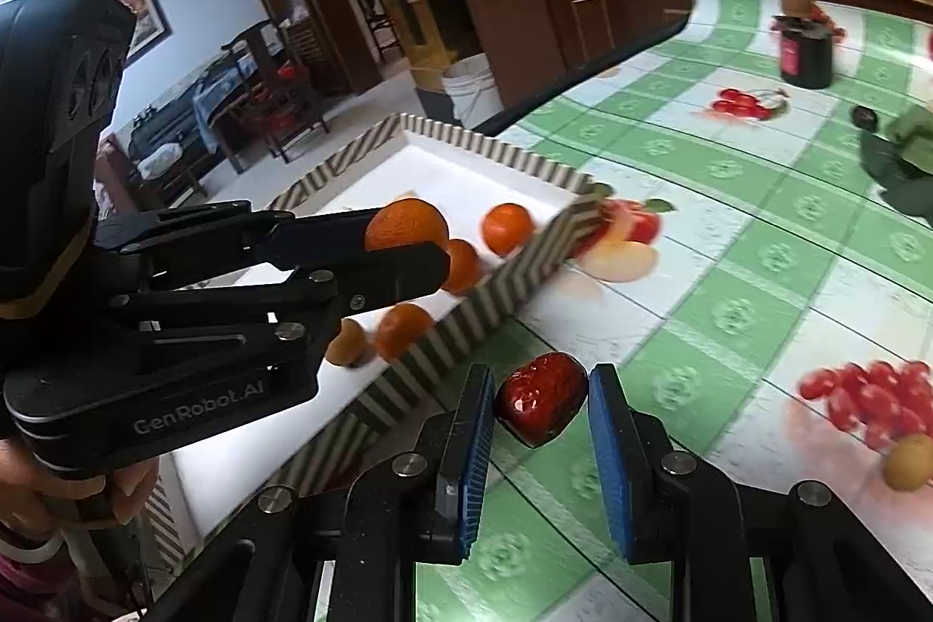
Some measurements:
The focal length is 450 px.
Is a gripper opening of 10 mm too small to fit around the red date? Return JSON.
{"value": true}
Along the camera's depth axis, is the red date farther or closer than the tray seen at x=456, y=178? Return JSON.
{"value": "closer"}
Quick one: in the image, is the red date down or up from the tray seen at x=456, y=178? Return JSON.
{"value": "down"}
